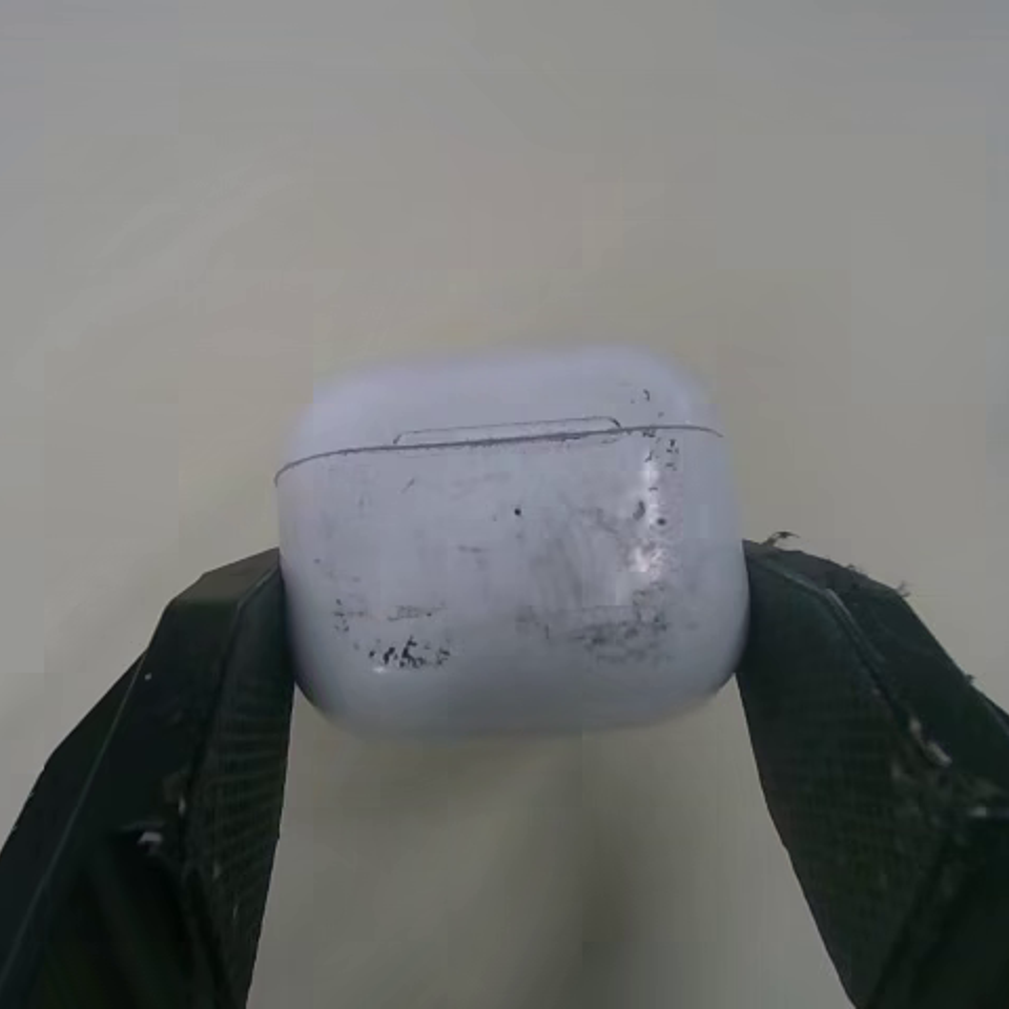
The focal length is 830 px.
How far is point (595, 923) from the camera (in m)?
0.099
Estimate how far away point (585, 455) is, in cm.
8.5
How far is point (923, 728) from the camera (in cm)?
6.2
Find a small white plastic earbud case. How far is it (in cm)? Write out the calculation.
Position in the image: (511, 541)
Endpoints: (282, 568), (738, 523)
Span in the image = sqrt((738 - 282)**2 + (568 - 523)**2) = 458 px
Physical span ~ 4.8 cm
Distance from the camera = focal length * physical span / span in the image = 830 * 4.8 / 458 = 8.7 cm
